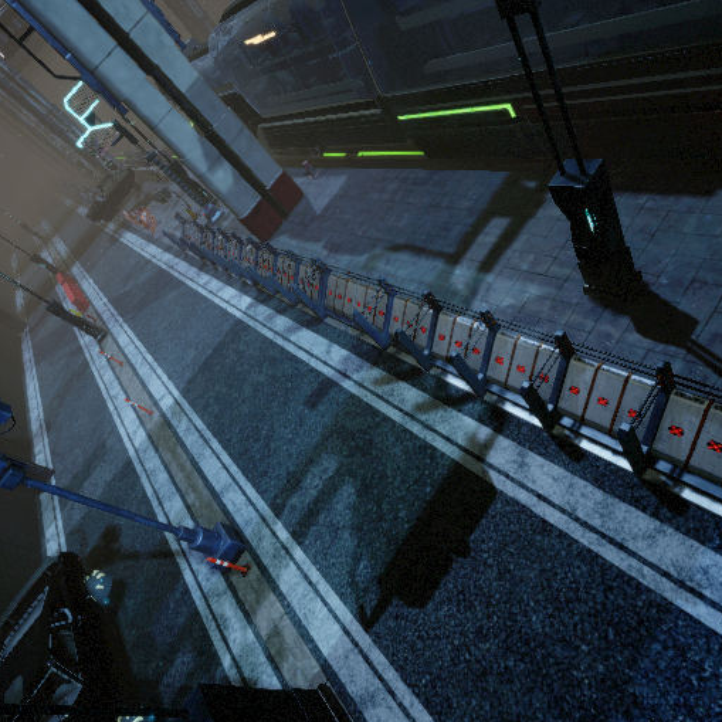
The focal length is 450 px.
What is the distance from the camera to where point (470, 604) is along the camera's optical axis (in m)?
6.39

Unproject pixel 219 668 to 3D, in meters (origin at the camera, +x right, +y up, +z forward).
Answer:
(-2.43, -5.17, 7.91)

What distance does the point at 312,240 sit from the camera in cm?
1338

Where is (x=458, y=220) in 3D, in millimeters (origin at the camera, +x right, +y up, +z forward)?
(2190, 3219, 10285)

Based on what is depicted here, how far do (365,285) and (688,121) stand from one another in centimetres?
598

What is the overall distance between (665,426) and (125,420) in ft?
45.7

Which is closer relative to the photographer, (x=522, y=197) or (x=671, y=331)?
(x=671, y=331)

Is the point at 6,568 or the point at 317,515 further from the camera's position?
the point at 6,568

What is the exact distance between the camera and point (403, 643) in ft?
21.6

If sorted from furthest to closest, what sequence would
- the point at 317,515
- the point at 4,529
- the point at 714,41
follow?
the point at 4,529 > the point at 317,515 > the point at 714,41

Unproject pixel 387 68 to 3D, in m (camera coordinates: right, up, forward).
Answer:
(0.62, 6.94, 10.34)

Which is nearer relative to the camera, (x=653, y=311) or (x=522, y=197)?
(x=653, y=311)

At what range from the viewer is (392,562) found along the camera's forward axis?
7.23m

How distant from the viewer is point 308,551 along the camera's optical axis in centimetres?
812

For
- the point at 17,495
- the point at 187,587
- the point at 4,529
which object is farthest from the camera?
the point at 17,495

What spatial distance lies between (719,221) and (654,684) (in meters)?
6.23

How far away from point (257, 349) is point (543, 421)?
303 inches

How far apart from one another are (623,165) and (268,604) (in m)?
11.2

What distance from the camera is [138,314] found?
1809 cm

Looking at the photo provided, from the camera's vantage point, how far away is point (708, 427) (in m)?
5.41

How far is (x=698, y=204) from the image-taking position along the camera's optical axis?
7.43m

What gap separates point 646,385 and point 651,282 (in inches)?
88.2

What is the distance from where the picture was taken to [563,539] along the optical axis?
6.19m
